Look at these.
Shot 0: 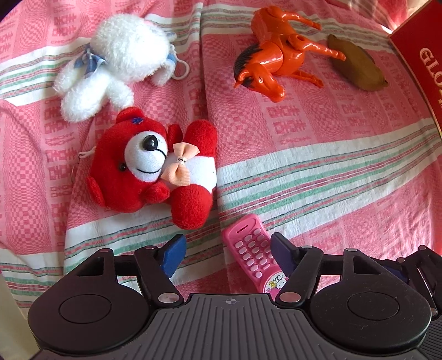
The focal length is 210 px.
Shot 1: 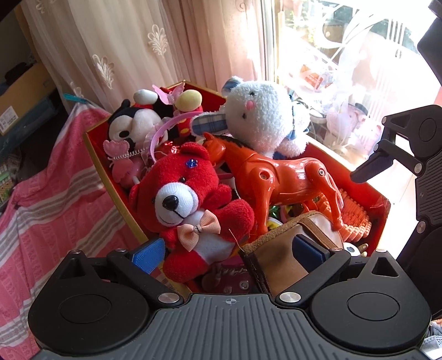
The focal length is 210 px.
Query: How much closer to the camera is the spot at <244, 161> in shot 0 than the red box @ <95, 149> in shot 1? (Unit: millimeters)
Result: 109
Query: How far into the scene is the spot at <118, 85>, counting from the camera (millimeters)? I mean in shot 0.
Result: 147
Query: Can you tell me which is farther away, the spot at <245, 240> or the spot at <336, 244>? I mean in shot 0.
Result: spot at <336, 244>
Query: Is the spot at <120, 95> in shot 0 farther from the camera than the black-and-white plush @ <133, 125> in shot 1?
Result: No
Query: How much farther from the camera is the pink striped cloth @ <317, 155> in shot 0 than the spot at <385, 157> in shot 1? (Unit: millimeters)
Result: 68
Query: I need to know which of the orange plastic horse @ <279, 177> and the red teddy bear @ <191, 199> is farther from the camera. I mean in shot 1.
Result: orange plastic horse
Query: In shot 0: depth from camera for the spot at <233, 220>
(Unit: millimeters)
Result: 174
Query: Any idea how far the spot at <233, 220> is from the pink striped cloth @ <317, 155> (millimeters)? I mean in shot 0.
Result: 111
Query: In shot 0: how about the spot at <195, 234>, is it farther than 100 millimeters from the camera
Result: Yes
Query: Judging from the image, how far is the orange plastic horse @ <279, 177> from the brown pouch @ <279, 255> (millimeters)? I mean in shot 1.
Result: 76
